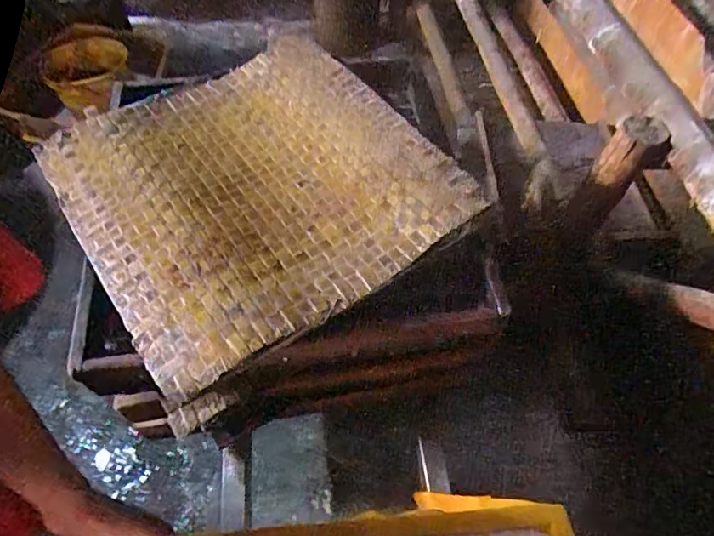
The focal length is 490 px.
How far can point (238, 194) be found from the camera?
68.8 centimetres

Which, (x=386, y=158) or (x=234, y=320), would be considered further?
(x=386, y=158)

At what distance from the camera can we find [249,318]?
57.3 centimetres

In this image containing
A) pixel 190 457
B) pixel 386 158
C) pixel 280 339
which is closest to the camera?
pixel 280 339

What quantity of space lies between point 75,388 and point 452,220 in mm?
1194

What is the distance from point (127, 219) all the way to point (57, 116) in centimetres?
113.2

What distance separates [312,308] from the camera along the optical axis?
0.600 meters

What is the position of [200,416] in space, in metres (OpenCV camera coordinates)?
(-0.205, 0.194, 0.634)

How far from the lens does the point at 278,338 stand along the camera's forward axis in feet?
1.852

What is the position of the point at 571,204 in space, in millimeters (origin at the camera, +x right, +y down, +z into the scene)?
(424, -125, 959)

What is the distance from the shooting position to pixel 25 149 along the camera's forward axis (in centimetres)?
146.0

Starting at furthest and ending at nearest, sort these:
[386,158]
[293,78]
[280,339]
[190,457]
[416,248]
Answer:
[190,457], [293,78], [386,158], [416,248], [280,339]

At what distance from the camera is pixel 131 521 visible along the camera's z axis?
0.533m

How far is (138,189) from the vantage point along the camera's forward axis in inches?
26.53

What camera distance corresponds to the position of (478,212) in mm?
669

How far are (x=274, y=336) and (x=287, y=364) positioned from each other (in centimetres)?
10.2

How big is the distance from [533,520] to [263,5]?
237.1 centimetres

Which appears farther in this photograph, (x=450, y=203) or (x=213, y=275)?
(x=450, y=203)

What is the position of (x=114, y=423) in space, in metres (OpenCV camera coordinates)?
(-0.661, 0.422, 1.322)

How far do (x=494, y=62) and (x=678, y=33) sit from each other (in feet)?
2.429

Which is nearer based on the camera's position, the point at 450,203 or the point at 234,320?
the point at 234,320

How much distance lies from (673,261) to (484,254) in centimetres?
77.4

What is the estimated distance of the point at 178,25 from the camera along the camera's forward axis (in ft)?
6.700
